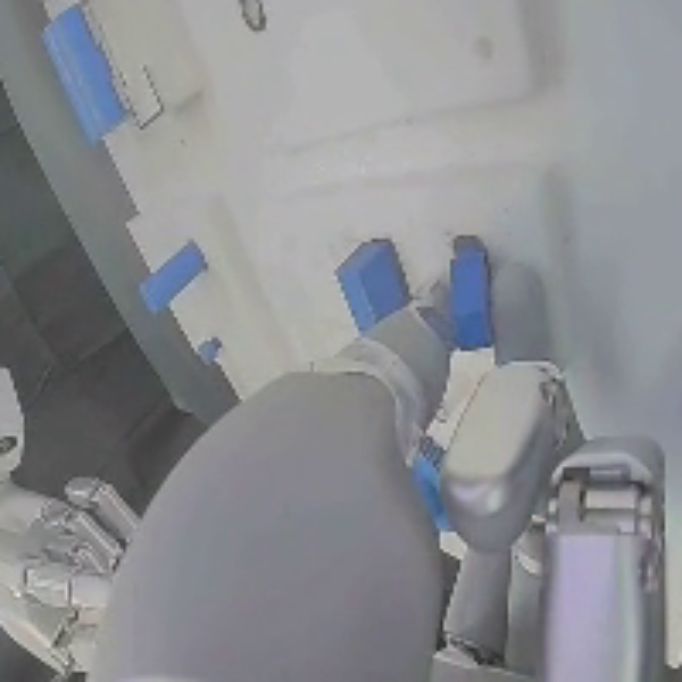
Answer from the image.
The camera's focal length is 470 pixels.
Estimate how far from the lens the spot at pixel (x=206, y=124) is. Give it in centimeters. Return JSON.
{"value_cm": 21.2}
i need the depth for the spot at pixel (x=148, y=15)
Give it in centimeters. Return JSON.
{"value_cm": 17.5}
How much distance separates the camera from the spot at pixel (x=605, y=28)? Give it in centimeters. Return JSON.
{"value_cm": 7.8}
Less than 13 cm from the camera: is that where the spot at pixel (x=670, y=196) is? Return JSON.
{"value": true}
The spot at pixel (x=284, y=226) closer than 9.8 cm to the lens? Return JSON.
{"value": false}
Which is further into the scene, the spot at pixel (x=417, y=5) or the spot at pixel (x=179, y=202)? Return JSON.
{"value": "spot at pixel (x=179, y=202)"}
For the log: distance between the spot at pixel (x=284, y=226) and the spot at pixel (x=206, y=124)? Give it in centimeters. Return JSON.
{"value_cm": 6.0}
